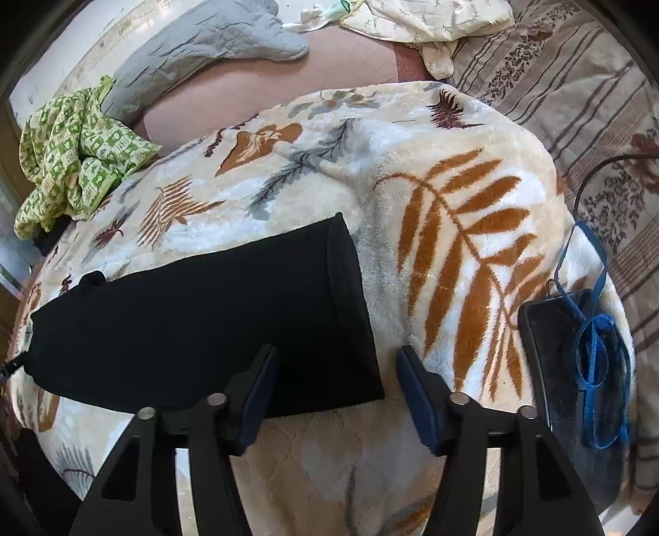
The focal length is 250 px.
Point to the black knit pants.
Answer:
[198, 326]

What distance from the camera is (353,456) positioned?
4.21 inches

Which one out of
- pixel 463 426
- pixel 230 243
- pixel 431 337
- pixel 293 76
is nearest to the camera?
pixel 463 426

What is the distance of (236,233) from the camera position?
21.6 cm

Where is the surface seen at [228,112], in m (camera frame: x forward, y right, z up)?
(0.435, -0.240, 0.384)

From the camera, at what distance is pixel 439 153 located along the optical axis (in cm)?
13.4

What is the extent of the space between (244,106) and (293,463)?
0.608 meters

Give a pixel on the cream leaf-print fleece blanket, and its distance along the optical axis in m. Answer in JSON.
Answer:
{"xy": [453, 173], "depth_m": 0.126}

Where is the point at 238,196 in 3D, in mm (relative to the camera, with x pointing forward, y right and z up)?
(253, -107, 98)

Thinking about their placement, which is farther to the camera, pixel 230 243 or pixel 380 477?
pixel 230 243

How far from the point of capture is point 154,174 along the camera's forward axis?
0.366 meters

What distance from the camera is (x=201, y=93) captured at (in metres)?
0.392

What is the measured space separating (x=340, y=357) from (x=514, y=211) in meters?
0.124

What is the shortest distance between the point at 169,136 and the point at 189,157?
21.3cm

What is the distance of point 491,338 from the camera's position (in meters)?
0.102

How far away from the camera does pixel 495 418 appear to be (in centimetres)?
6.5

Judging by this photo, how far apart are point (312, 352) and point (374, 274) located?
0.062 meters

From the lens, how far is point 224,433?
0.061 m

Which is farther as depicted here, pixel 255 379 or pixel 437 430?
pixel 255 379
